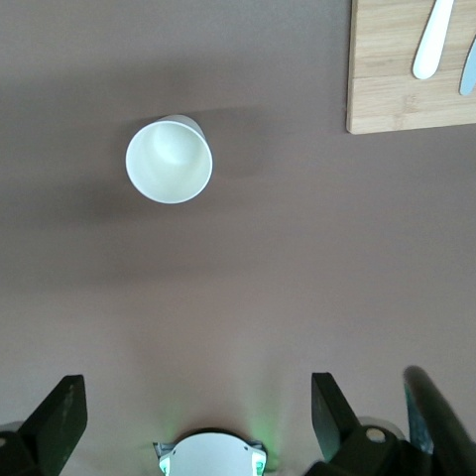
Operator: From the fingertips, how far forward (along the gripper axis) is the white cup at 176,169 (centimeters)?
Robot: 22.2
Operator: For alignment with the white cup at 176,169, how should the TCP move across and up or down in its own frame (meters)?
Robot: 0.033 to the left, then 0.103 up
